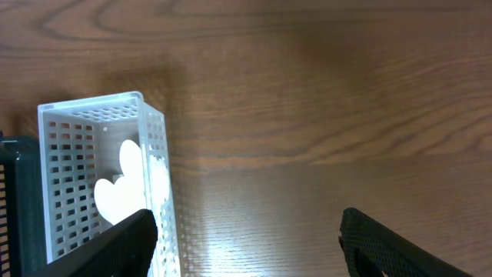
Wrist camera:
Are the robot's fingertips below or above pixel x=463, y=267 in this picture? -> above
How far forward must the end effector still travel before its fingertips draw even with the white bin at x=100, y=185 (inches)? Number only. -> 8.2
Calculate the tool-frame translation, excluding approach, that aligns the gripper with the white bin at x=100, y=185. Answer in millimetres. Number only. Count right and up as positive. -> (-198, -130)
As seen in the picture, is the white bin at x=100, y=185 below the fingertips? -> no
